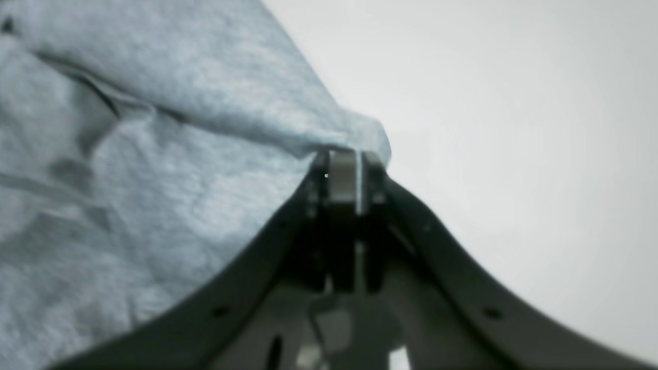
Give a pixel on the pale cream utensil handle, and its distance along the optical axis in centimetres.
I can't spot any pale cream utensil handle.
